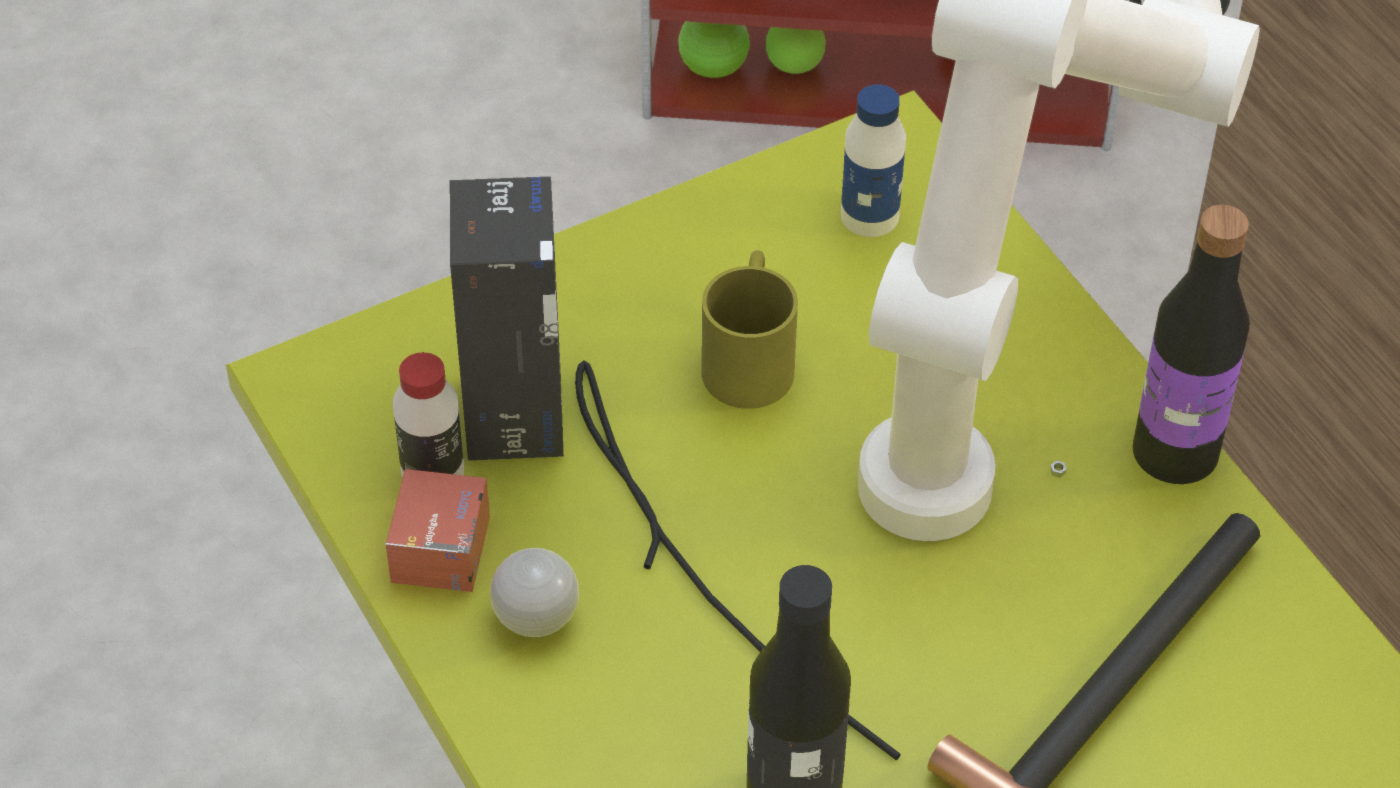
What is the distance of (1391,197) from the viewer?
228.4 centimetres

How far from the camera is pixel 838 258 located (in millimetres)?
2096

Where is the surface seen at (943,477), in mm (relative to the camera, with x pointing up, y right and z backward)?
(-56, 162, -1906)

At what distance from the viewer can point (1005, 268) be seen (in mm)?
2090

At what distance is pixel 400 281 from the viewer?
3.17m

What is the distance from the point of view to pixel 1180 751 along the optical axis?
1.82 m

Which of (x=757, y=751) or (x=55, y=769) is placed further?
(x=55, y=769)

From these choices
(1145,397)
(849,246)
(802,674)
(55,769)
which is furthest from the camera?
(55,769)

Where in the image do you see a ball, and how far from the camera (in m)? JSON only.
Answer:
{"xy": [534, 592], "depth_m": 1.837}

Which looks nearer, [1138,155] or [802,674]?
[802,674]

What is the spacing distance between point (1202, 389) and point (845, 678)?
36.1 centimetres

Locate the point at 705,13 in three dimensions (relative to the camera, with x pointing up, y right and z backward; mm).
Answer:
(426, 6, -3202)

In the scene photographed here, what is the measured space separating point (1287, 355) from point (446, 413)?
929 millimetres

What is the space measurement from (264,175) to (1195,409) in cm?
162.0

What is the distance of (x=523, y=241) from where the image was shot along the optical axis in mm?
1831

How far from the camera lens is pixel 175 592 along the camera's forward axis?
289.5cm

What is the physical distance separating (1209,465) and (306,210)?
1525 mm

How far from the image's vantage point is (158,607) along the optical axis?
9.457 ft
